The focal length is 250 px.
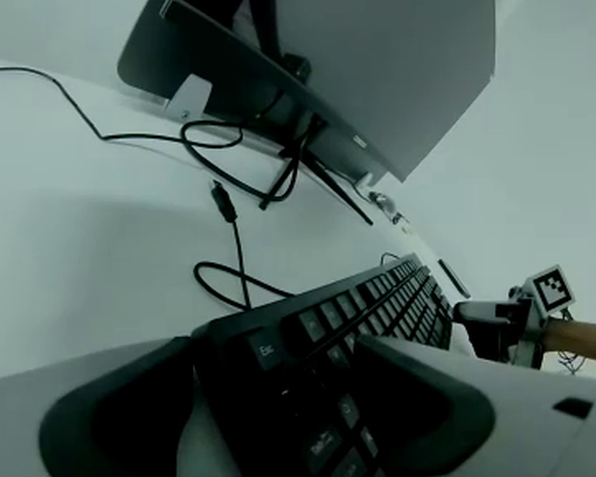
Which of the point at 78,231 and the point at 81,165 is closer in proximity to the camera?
the point at 78,231

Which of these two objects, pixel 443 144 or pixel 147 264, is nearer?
pixel 147 264

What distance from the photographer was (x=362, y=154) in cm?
61.3

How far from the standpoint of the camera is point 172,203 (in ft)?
0.569

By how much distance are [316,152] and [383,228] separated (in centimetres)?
24.9

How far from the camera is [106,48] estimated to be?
184 mm

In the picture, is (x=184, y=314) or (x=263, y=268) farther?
(x=263, y=268)

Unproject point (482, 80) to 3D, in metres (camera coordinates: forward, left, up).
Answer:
(0.445, -0.438, 0.353)

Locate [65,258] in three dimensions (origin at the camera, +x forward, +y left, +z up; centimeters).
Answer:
(9.2, 11.1, -1.2)

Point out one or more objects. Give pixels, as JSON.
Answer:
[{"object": "keyboard", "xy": [312, 383]}]

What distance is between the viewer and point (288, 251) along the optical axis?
0.232 metres

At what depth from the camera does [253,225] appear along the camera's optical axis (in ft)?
0.734

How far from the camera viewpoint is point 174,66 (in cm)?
22.2

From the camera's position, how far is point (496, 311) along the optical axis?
326 mm

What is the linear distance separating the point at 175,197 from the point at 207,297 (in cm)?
9.1

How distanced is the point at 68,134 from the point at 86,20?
159mm

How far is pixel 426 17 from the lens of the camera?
228mm

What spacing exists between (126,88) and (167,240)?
225 millimetres
